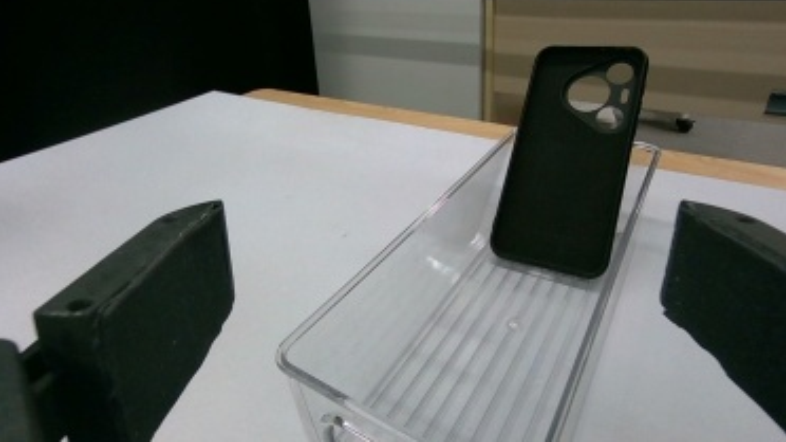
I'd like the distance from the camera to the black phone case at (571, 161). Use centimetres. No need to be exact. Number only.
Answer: 32
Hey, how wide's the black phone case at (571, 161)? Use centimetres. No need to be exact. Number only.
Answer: 8
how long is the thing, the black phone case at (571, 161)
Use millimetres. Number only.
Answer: 166
